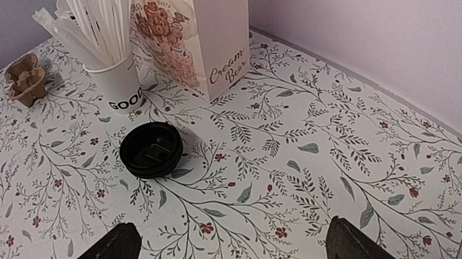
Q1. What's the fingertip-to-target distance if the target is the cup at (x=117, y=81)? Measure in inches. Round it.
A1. 14

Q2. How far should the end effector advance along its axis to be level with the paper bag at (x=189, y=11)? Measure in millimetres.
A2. 290

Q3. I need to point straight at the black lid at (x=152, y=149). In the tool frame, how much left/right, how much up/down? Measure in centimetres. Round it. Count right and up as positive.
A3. [-11, -13]

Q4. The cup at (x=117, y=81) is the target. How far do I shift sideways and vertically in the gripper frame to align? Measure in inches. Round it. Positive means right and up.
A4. [-7, -2]

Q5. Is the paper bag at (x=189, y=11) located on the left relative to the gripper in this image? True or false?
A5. True.

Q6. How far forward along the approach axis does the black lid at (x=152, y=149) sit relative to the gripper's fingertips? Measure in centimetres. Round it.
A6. 24

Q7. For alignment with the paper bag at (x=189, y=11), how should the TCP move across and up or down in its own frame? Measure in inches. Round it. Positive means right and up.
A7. [-2, 2]

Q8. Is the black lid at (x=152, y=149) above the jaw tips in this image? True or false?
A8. True.

